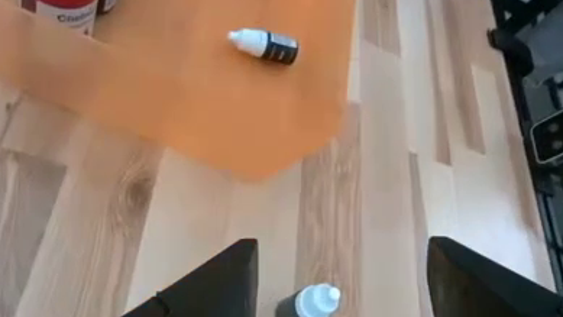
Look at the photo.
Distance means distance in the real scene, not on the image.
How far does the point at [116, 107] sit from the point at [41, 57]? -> 0.042 m
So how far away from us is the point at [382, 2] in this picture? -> 0.447 m
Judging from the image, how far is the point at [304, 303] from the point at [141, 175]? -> 0.111 m
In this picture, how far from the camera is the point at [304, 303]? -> 0.228 m
